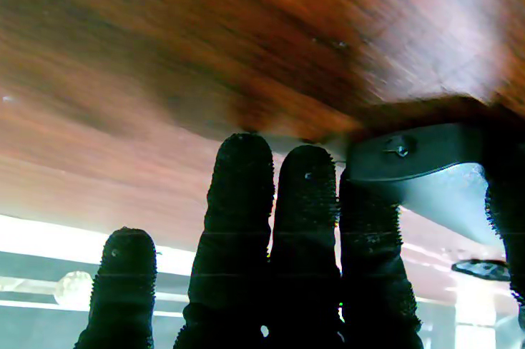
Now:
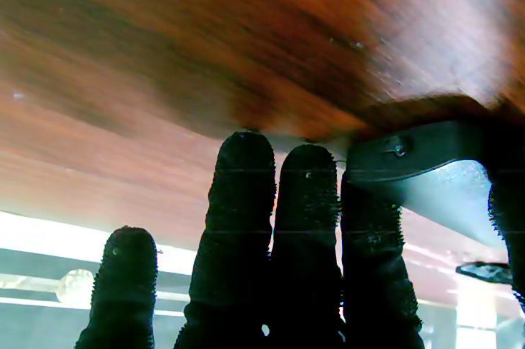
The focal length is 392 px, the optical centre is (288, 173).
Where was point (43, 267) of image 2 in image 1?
[40, 269]
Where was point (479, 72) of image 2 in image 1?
[462, 70]
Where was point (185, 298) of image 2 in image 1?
[184, 299]
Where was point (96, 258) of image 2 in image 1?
[95, 260]
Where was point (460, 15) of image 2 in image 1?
[440, 14]
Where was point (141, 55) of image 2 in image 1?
[127, 57]
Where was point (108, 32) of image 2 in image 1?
[93, 34]
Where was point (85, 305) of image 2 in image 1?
[84, 307]
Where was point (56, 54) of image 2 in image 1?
[42, 57]
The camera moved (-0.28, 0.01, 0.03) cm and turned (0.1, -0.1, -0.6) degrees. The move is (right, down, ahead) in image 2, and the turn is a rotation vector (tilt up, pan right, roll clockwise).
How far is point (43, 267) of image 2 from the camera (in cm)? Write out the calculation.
Match in image 1: (40, 269)
Lens distortion: small
Without the rotation = (40, 269) rotated by (-0.1, 0.1, 0.6) degrees = (40, 267)
Parallax in x = 40 - 43 = -3 px, too small to triangulate
Depth ~ 42.0 cm
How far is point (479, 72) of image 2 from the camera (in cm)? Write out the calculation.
Match in image 1: (462, 70)
Lens distortion: small
Without the rotation = (462, 70) rotated by (-0.1, 0.1, 0.6) degrees = (464, 72)
Parallax in x = 464 - 479 = -15 px
Pixels from centre = 464 - 288 = 176 px
Depth = (focal length * move right - pixels from centre * move ahead) / parallax = (392 * (-0.28) - 176 * 0.03) / (-15) = (-109.76 - 5.28) / (-15) = -115.04 / (-15) = 7.7 cm
